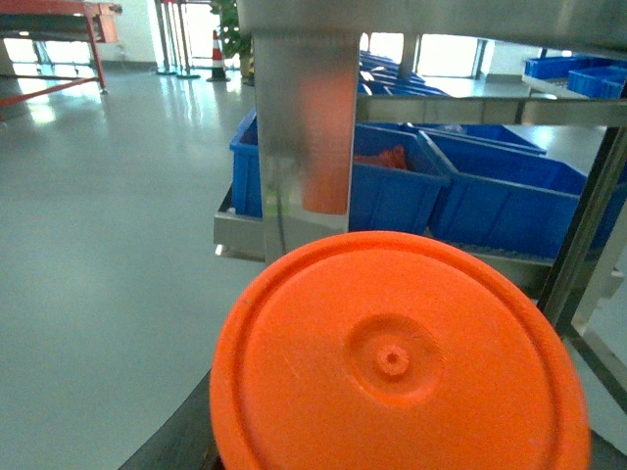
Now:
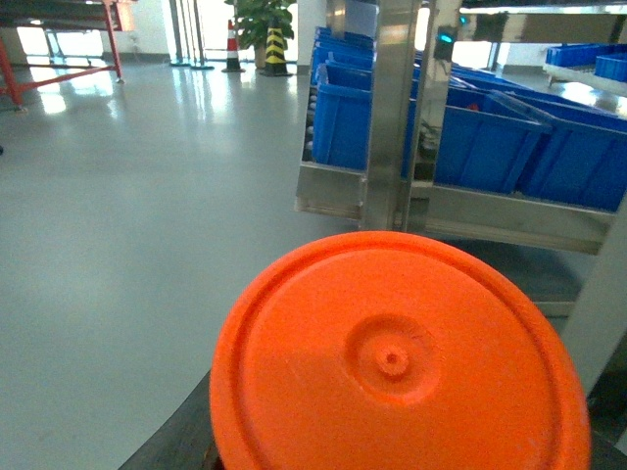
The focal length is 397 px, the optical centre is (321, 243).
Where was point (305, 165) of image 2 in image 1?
[219, 216]
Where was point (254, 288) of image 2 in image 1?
on the gripper
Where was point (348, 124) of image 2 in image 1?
[260, 178]
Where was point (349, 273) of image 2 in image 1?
moved
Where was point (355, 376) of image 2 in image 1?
moved
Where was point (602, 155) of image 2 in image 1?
[502, 204]
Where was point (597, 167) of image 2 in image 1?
[499, 215]
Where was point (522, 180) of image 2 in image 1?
[432, 225]
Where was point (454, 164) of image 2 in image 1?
[363, 213]
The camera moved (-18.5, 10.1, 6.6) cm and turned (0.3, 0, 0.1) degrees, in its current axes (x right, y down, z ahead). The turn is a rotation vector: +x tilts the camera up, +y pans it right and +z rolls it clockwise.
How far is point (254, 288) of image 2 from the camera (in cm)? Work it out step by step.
Match in image 1: it moves with the camera, so can't triangulate
Depth by eye ≈ 7.1 cm
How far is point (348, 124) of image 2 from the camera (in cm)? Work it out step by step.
Match in image 1: (260, 178)
Lens distortion: small
Corrected for the turn = (260, 178) rotated by (-0.3, 0, -0.1) degrees = (260, 180)
Shift in x = 260 - 348 = -88 px
Pixels from centre = 260 - 321 = -61 px
Depth = (focal length · move right - pixels from centre · move ahead) / shift = (397 · (-18.5) - (-61) · 6.6) / (-88) = (-7344.5 - (-402.6)) / (-88) = -6941.9 / (-88) = 78.9 cm
